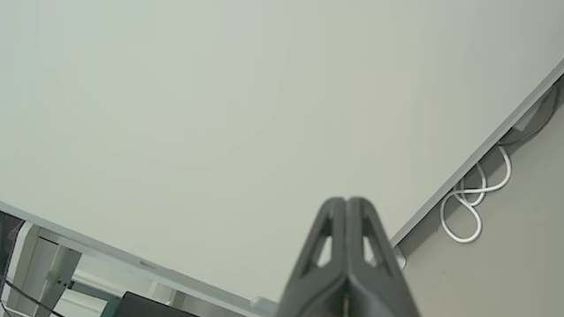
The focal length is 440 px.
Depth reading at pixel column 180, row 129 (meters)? 0.816 m
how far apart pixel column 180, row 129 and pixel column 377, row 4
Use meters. 0.403 m
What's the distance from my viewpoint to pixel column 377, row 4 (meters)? 0.668 m
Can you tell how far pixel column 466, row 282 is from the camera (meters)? 0.750 m
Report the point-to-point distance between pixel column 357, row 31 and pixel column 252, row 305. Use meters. 0.699 m
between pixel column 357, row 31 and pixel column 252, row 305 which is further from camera pixel column 252, row 305
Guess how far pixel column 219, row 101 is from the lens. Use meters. 0.782 m
